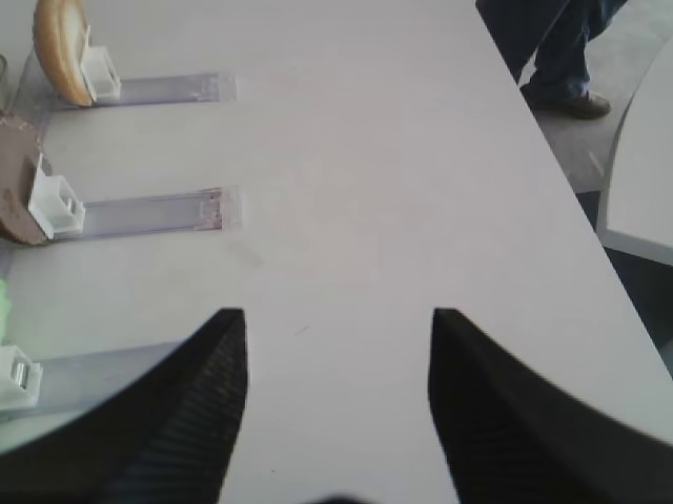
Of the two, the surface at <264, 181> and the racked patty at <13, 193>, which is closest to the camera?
I'd say the racked patty at <13, 193>.
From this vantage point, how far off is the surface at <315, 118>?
It's 47.0 centimetres away.
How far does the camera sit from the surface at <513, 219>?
I'd say 41.0 centimetres.
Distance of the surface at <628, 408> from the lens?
I'd say 32.4 centimetres.
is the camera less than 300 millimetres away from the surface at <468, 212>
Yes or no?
no
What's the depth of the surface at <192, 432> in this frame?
Roughly 8.1 centimetres.
